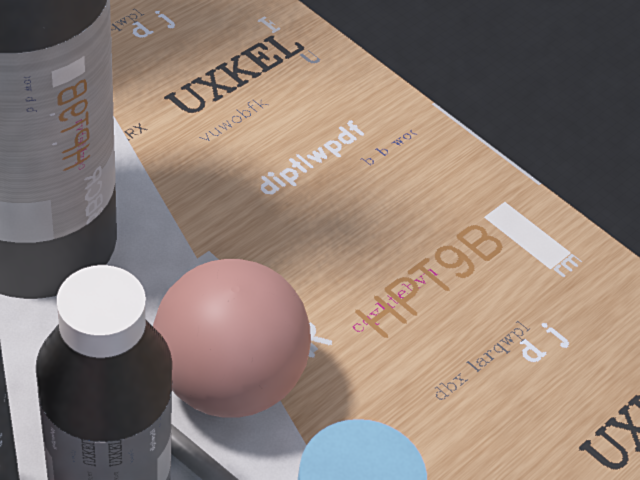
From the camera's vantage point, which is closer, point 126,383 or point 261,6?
point 126,383

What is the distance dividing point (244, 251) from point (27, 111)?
155mm

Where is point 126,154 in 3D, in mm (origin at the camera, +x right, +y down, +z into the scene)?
(-96, -43, 699)

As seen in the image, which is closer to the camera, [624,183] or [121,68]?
[121,68]

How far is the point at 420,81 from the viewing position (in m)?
1.949

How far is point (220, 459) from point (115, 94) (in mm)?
226

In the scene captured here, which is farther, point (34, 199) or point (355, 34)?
point (355, 34)

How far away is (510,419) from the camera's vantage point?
62.1cm

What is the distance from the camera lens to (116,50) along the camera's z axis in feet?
2.462

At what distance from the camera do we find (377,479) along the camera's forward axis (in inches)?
12.85

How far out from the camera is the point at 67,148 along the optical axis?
1.876 feet

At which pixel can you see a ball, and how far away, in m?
(234, 337), 0.559 m

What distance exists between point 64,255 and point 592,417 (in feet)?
0.805

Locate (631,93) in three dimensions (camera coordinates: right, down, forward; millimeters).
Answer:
(438, -206, 1972)

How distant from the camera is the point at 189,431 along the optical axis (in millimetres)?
599

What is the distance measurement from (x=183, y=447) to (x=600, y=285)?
0.730ft

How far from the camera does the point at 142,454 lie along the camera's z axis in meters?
0.521

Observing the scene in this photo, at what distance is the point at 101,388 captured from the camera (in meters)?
0.489
